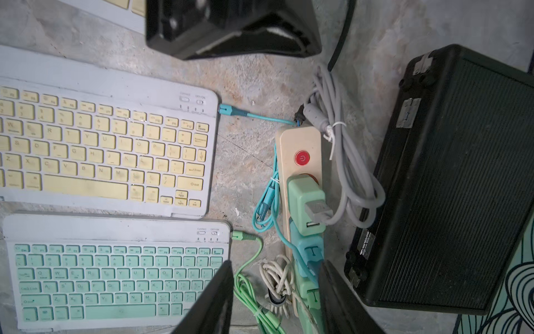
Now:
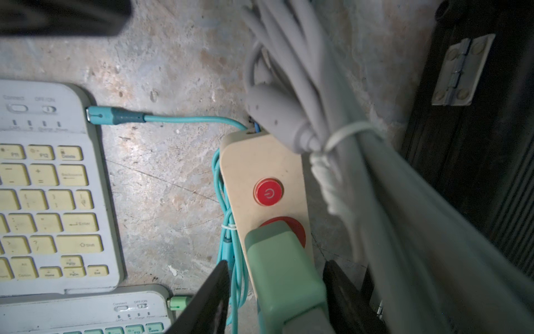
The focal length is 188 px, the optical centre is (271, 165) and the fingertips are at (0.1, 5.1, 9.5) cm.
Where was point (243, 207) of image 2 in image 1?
[288, 164]
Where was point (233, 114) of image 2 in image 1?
[291, 119]
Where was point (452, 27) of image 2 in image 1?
[406, 91]
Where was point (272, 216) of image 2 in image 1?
[302, 172]
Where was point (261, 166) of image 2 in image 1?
[300, 142]
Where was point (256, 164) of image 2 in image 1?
[298, 141]
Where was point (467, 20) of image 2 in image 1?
[411, 90]
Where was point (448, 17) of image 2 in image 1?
[404, 86]
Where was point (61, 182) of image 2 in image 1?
[192, 143]
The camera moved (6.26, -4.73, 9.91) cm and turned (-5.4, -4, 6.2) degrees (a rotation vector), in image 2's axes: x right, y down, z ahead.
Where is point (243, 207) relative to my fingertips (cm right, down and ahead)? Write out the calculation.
Same point in image 1: (288, 164)
Lens distortion: small
Without the rotation = (288, 164) rotated by (5.4, 4, -6.2) degrees = (300, 144)
Parallax in y = 144 - 207 = -63 px
Pixels from centre = 144 - 165 = -21 px
Depth = (focal length * move down - pixels from centre * move ahead) / parallax = (188 * (-4.73) - (-21) * 9.91) / (-63) = (-889.24 - (-208.11)) / (-63) = -681.13 / (-63) = 10.8 cm
Right of the camera = (x - centre x) * depth / focal length = (243 - 271) * 10.8 / 188 = -1.6 cm
Down from the camera = (y - centre y) * depth / focal length = (207 - 165) * 10.8 / 188 = 2.4 cm
Offset = (right, down, depth) - fingertips = (-1.6, 2.4, 10.8) - (0.1, 5.1, 9.5) = (-1.7, -2.7, 1.3) cm
Is that point where the fingertips would close? no
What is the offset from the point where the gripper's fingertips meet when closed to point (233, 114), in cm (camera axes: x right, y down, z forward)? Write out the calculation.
Same point in image 1: (291, 119)
Lens distortion: small
Without the rotation = (291, 119) rotated by (5.4, 4, -6.2) degrees = (299, 97)
Parallax in x = 299 - 233 = 66 px
Pixels from centre = 299 - 271 = 28 px
Depth = (focal length * move right - pixels from centre * move ahead) / parallax = (188 * 6.26 - 28 * 9.91) / 66 = (1176.88 - 277.48) / 66 = 899.4 / 66 = 13.6 cm
Right of the camera ≈ -2.8 cm
Down from the camera ≈ -3.5 cm
Offset = (right, down, depth) - fingertips = (-2.8, -3.5, 13.6) - (0.1, 5.1, 9.5) = (-2.9, -8.6, 4.1) cm
Is that point where the fingertips would close? no
